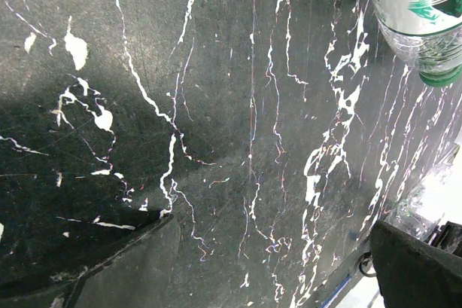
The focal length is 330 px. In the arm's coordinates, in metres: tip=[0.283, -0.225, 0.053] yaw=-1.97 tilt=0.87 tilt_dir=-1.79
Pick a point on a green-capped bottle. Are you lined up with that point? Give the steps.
Green-capped bottle: at (435, 34)
Spot straight below the gripper: (220, 191)
Offset right in the picture ≈ 0.111 m
Offset up in the picture ≈ 0.060 m
Picture right, in the arm's axes = (cos(yaw), sin(yaw)) = (cos(-1.97), sin(-1.97)) = (-0.389, -0.921)
Picture up, in the arm's axes = (-sin(yaw), cos(yaw)) = (0.921, -0.389)
Move = offset right * picture right + offset up * picture up = 0.111 * (-0.389, -0.921) + 0.060 * (0.921, -0.389) = (0.012, -0.126) m
New position = tip + move = (0.283, -0.225) + (0.012, -0.126) = (0.295, -0.351) m
Length of the move = sqrt(0.012^2 + (-0.126)^2) = 0.127 m
Lined up (within 0.02 m)? 0.127 >= 0.02, so no
